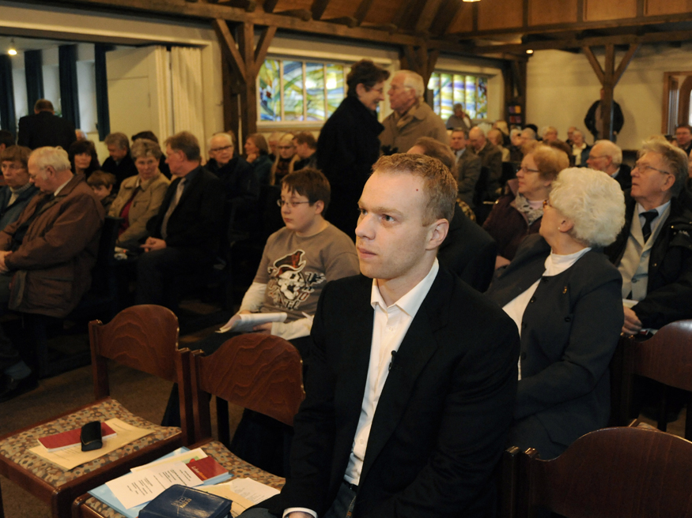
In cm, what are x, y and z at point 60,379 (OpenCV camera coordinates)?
(-169, 71, 396)

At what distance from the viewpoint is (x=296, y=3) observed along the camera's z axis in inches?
382

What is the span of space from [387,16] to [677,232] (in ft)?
30.4

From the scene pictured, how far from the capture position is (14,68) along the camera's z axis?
12833mm

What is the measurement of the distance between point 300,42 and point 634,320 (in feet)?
26.4

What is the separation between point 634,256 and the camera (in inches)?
125

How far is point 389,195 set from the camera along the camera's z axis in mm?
1476

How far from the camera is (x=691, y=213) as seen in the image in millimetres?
3010

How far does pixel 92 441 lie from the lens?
2.06 m

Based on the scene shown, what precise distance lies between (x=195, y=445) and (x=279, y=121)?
8.65 metres

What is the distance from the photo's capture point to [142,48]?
836 cm

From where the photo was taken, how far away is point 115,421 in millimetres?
2269

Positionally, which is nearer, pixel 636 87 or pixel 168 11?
pixel 168 11

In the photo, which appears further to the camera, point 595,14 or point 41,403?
point 595,14

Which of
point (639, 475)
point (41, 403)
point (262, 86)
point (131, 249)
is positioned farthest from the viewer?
point (262, 86)

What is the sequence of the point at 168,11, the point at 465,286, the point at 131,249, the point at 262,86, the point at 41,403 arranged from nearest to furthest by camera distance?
the point at 465,286
the point at 41,403
the point at 131,249
the point at 168,11
the point at 262,86

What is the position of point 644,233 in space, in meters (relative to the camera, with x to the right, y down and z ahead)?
(1.40, -0.12, 3.15)

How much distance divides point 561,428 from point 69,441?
1.52 m

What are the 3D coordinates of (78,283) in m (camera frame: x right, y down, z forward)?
(-1.58, 0.14, 3.97)

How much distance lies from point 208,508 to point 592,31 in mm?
13706

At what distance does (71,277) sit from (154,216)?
1.10m

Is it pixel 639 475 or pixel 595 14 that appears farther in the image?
pixel 595 14

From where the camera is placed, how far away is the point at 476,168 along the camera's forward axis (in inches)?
303
